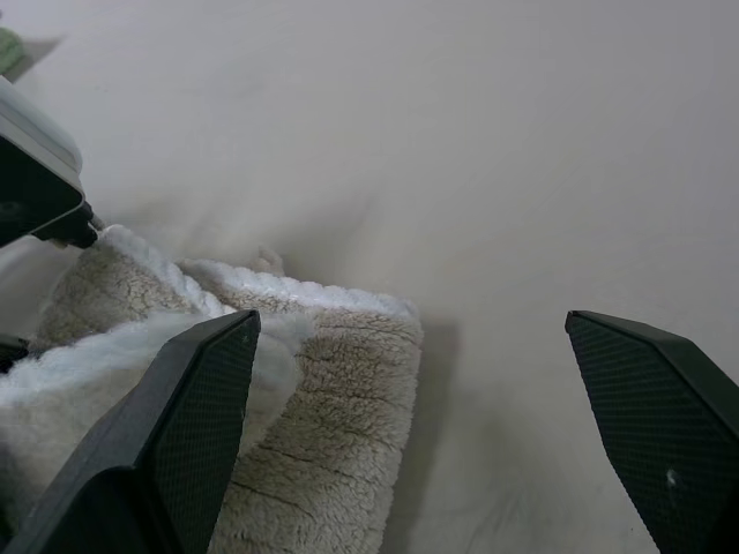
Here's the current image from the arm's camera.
[request] the depth at point [480, 530], in centimetres?
[reply] roughly 13.1 cm
[request] Range to point [54, 192], in centimetres?
[reply] roughly 14.4 cm
[request] Now determine: point [313, 270] or point [463, 514], which is farther from the camera?
[reply] point [313, 270]
